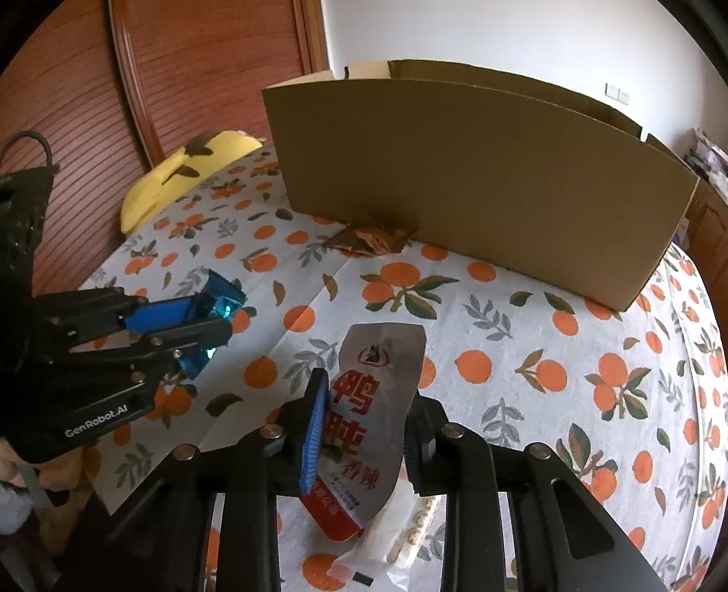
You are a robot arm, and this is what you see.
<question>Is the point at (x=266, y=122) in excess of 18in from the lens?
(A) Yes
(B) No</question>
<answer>(A) Yes</answer>
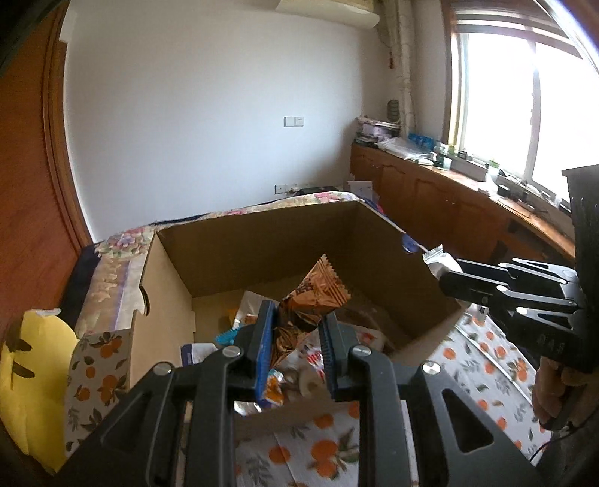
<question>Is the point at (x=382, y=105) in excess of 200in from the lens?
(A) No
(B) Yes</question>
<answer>(A) No</answer>
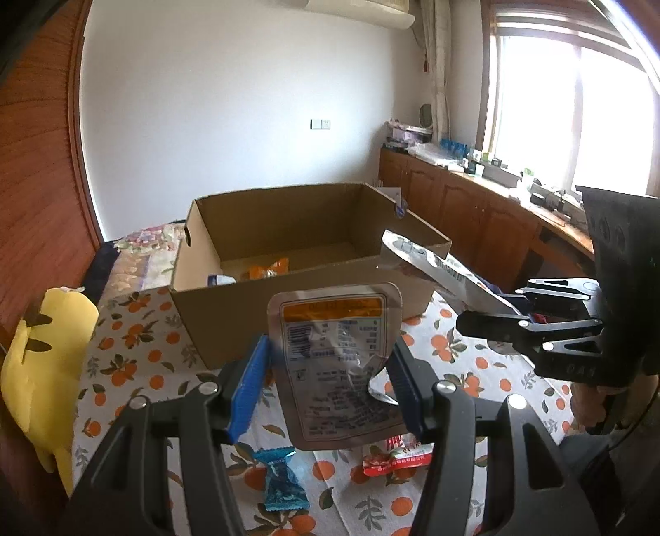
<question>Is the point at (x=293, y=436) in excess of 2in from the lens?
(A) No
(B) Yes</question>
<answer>(B) Yes</answer>
